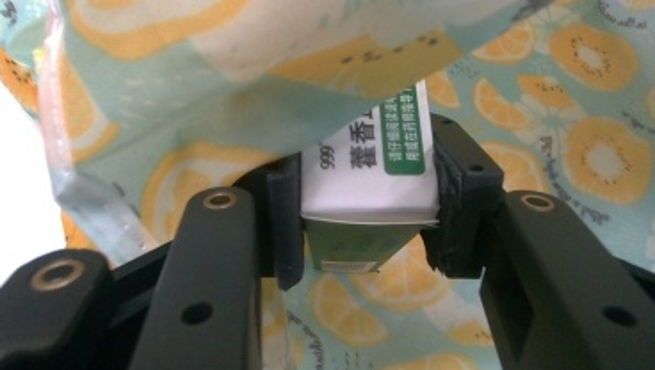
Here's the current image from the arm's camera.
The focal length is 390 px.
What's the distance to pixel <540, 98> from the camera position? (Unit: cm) 20.0 centimeters.
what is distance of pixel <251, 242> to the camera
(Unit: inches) 2.5 inches.
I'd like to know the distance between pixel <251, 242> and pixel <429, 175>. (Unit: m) 0.037 meters.
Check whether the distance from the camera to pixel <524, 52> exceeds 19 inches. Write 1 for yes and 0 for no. 0
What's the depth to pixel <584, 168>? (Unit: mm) 189 millimeters.
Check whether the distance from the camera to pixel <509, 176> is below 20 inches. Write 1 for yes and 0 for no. 1
